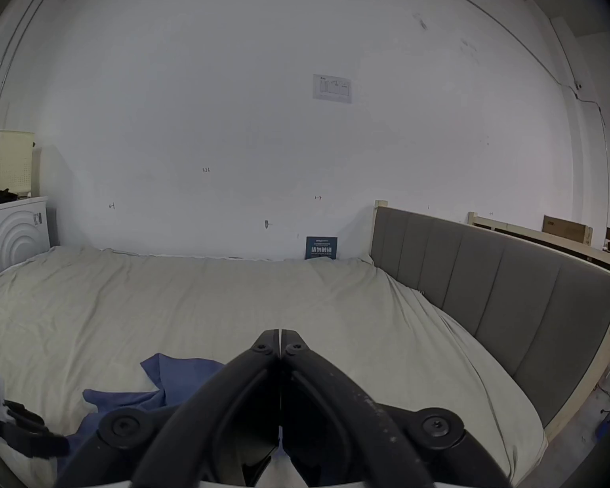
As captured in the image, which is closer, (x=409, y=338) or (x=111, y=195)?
(x=409, y=338)

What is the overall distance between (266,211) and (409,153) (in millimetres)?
933

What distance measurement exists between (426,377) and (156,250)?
1.368m

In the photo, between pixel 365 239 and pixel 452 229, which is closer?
pixel 452 229

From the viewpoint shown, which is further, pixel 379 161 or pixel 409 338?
pixel 379 161

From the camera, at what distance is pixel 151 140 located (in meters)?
0.973

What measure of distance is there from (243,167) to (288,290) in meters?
0.697

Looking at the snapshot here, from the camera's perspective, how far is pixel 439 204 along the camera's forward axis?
4.351 ft

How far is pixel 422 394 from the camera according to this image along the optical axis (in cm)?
34.9

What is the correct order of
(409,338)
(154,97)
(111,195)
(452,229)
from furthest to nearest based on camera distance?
(111,195) → (154,97) → (452,229) → (409,338)

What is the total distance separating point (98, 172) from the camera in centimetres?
94.7

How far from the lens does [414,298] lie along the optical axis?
0.692 m

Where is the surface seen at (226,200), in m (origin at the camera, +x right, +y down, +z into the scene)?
(-0.416, -0.232, 1.130)

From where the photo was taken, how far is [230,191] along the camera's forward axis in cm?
112.3

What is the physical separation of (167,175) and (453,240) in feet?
4.377

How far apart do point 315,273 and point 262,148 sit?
69.1cm

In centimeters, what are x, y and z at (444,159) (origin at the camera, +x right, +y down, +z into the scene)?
(94.7, -55.0, 125.9)

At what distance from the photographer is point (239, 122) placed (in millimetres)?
1040

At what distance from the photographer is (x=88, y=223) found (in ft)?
3.301

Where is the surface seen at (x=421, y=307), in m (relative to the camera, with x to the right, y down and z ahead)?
(0.365, 0.199, 0.632)

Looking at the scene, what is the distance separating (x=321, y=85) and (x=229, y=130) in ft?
1.884

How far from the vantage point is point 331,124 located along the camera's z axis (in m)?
1.117

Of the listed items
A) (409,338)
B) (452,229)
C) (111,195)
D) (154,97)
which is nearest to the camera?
(409,338)
